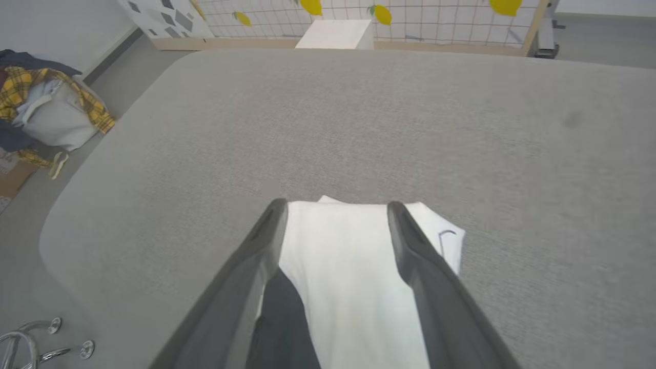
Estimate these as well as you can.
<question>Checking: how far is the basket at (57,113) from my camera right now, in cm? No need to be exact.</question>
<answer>The depth of the basket at (57,113) is 109 centimeters.</answer>
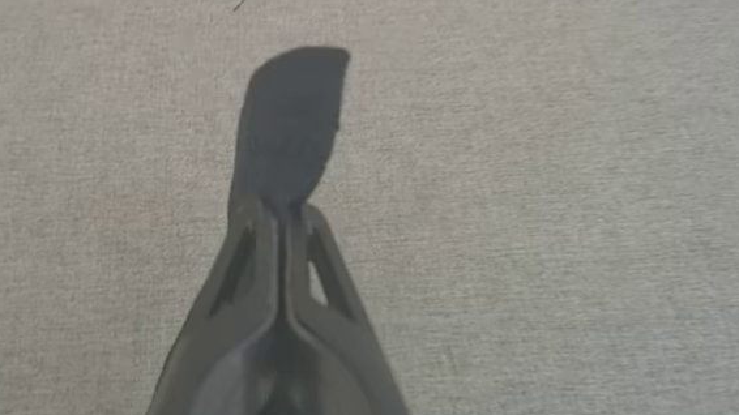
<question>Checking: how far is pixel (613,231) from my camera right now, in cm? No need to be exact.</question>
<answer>The depth of pixel (613,231) is 23 centimeters.</answer>
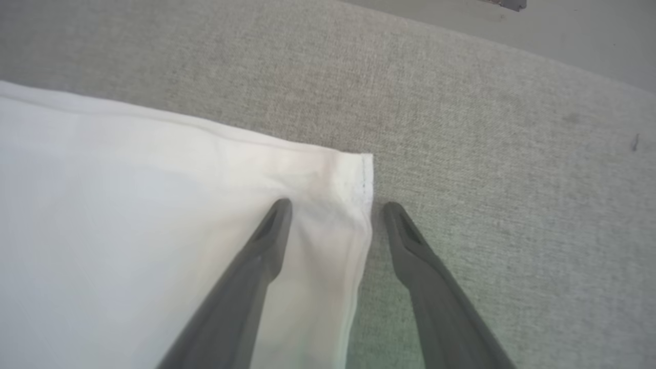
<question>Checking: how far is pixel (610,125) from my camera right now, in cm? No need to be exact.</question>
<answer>The depth of pixel (610,125) is 12 centimeters.</answer>
